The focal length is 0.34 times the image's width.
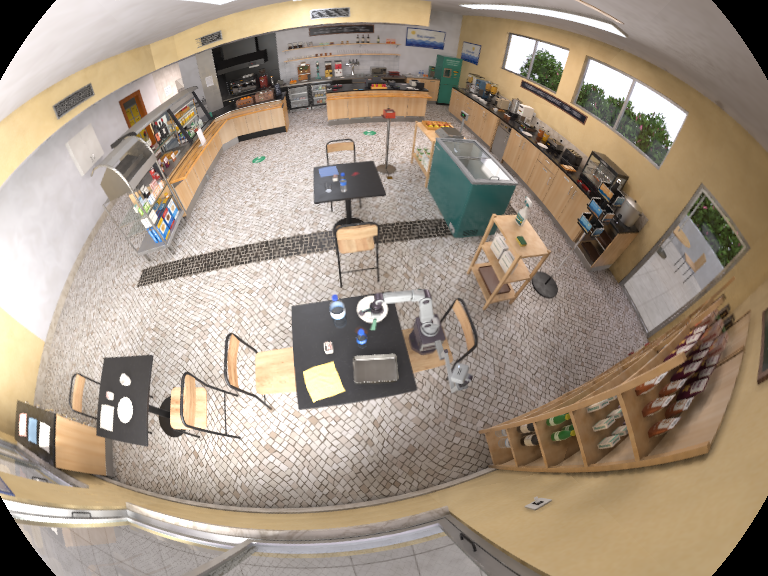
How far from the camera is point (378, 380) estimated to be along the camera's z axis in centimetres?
146.1

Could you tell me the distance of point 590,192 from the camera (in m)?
2.736

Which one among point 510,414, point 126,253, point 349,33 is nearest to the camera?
point 510,414

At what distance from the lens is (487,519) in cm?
75.9

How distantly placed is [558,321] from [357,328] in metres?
2.372

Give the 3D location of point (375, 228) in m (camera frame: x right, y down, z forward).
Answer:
(-0.070, -0.493, 2.141)

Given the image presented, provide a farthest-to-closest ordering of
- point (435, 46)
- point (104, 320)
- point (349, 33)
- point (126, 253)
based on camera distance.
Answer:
point (435, 46) → point (349, 33) → point (126, 253) → point (104, 320)

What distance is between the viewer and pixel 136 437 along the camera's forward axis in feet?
3.389

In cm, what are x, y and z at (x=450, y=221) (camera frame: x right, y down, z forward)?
(83.0, -83.0, 314.2)

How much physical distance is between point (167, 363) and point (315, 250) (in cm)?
216.0

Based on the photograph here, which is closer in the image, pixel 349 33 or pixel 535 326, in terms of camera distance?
pixel 535 326

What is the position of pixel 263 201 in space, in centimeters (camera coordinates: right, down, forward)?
(-179.5, -128.9, 349.6)

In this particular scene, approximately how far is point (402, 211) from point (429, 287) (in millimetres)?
1244

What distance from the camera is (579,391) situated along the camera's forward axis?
1.607 meters

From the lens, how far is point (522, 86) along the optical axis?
381.6 centimetres

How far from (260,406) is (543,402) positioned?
2624 mm

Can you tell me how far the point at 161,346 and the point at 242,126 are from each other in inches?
195.32

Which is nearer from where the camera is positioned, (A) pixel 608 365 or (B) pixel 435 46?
(A) pixel 608 365

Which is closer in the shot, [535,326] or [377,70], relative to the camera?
[535,326]

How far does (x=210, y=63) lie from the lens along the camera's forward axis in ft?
12.570

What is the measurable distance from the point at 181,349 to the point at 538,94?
22.723 ft

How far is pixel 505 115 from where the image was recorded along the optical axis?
13.114 feet

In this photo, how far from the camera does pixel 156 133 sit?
2423mm
